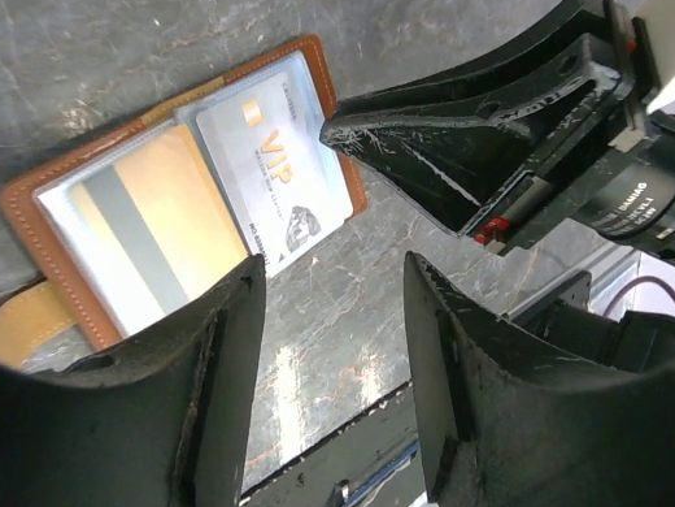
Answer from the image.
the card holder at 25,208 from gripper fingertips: 0.112 metres
